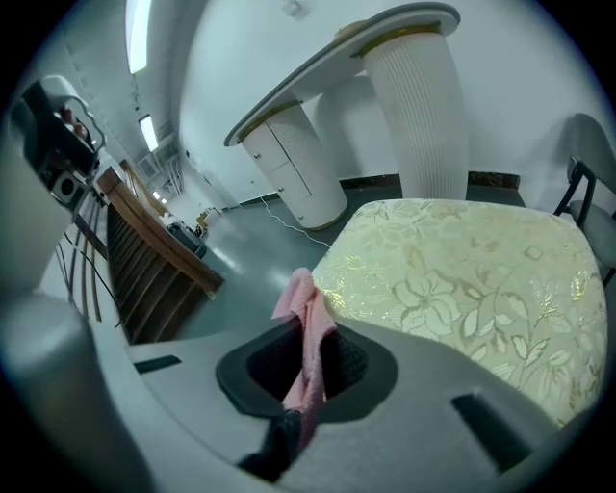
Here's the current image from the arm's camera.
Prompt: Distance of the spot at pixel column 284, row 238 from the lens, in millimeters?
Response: 1154

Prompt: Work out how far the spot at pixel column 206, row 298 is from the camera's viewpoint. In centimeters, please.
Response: 111.5

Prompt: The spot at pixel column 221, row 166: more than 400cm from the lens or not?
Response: No

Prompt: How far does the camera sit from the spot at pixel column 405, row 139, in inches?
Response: 13.9

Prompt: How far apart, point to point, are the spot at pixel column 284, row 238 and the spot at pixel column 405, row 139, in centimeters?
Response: 99.5

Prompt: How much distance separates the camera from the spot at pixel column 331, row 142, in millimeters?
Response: 945

